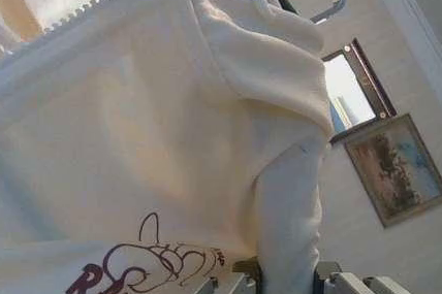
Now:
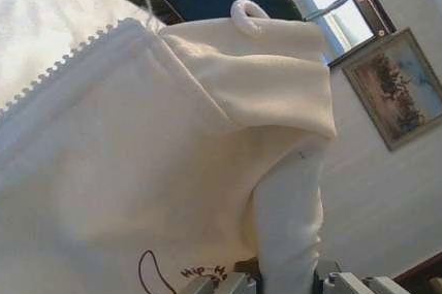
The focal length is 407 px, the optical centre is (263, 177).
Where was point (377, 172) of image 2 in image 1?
[370, 247]
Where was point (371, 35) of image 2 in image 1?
[373, 116]
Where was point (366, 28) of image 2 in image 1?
[368, 109]
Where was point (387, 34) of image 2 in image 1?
[388, 117]
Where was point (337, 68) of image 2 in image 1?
[339, 143]
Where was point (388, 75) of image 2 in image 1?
[387, 155]
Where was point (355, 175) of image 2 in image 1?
[349, 248]
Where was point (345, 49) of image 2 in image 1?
[346, 127]
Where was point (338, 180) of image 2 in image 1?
[331, 251]
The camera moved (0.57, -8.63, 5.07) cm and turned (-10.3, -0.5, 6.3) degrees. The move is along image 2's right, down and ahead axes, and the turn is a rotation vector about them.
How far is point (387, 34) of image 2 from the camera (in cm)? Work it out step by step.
Match in image 1: (388, 117)
Lens distortion: small
Corrected for the turn = (388, 117) rotated by (10.3, 0.5, -6.3) degrees = (386, 25)
Disparity in y = 25 - 34 = -9 px, too small to triangulate
Depth ≈ 325.3 cm
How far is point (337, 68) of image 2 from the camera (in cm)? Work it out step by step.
Match in image 1: (339, 143)
Lens distortion: small
Corrected for the turn = (339, 143) rotated by (10.3, 0.5, -6.3) degrees = (337, 59)
Disparity in y = 59 - 68 = -9 px, too small to triangulate
Depth ≈ 329.4 cm
